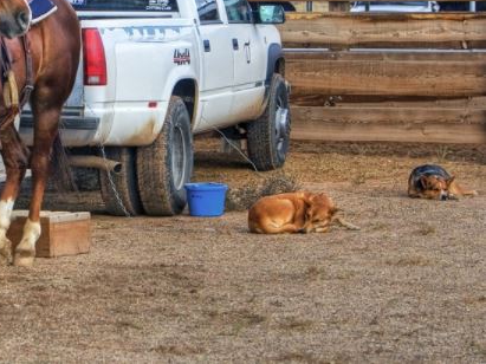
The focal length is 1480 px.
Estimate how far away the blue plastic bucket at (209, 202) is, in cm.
1121.1
